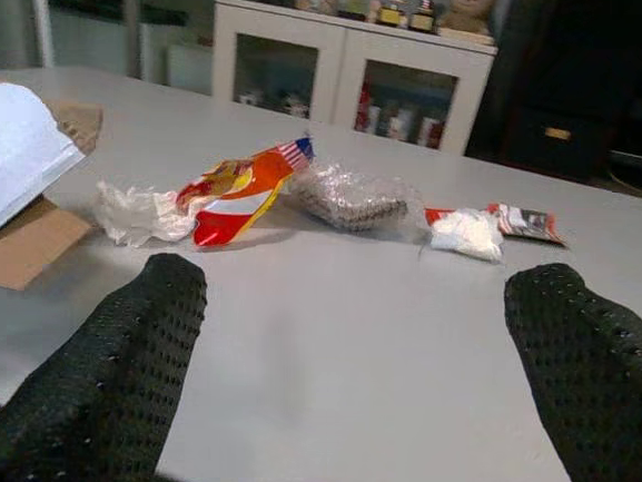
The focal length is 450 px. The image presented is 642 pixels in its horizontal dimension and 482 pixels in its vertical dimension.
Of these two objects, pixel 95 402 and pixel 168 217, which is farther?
pixel 168 217

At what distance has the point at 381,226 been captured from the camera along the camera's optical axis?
40.7 cm

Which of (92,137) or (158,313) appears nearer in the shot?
(158,313)

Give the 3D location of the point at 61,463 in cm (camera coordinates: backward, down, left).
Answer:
(-5.3, 2.6, 3.1)

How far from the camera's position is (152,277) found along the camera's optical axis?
0.262ft

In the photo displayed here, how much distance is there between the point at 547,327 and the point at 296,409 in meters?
0.163

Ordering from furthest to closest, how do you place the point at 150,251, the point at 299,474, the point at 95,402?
the point at 150,251 → the point at 299,474 → the point at 95,402

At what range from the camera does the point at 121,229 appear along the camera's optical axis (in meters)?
0.329

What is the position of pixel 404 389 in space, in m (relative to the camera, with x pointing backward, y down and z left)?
(-0.247, 0.082, -0.046)

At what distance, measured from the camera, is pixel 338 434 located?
8.40 inches

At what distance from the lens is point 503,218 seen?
0.478m

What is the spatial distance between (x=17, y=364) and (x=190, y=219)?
14.8 cm

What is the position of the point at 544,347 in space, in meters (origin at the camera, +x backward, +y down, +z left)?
(-0.086, 0.021, -0.043)

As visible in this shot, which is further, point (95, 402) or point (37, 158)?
point (37, 158)

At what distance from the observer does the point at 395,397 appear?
0.240 metres

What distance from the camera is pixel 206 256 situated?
33.7cm

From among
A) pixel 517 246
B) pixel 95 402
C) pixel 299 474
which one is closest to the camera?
pixel 95 402

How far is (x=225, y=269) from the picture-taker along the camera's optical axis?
32.5cm

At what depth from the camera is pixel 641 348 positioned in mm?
66

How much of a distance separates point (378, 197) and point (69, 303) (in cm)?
25.2

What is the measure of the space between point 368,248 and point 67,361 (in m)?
0.335

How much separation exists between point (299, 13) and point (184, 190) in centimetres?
92.3

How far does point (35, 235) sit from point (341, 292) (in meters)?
0.195
